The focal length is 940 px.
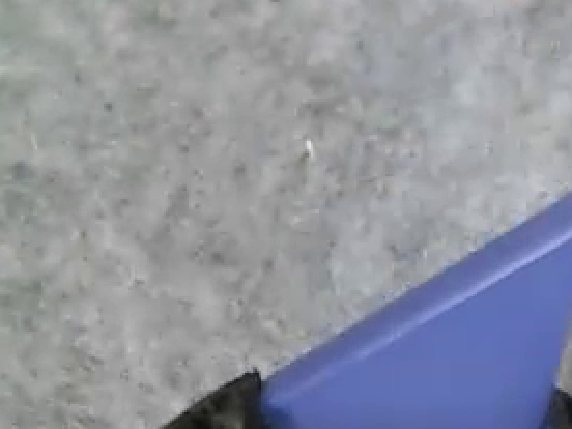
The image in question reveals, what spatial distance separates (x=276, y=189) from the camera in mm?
143

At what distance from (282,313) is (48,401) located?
4.4cm

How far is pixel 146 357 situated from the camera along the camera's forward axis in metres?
0.158

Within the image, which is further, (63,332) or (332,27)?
(63,332)

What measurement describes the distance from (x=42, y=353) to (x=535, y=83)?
0.091 meters

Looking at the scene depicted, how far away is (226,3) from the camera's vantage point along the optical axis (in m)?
0.132

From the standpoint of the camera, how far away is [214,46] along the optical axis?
0.135 meters

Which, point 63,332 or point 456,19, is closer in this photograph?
point 456,19

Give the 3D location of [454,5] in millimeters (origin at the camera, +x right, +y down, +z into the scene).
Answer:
(23, -29, 129)

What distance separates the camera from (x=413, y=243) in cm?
14.5

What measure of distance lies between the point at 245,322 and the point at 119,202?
28 millimetres

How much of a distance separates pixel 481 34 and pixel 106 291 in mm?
71

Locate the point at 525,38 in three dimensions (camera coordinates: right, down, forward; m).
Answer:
(0.033, -0.025, 0.130)

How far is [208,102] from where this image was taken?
0.455 feet

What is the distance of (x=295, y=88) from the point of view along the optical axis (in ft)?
0.448

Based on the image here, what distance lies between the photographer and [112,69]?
5.43 inches

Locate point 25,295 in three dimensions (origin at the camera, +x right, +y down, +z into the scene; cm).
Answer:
(-4.2, 1.3, 15.5)

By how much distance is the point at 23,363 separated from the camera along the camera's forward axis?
16.1 centimetres

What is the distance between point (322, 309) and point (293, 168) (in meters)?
0.025

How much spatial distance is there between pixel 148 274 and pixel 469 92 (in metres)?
0.058
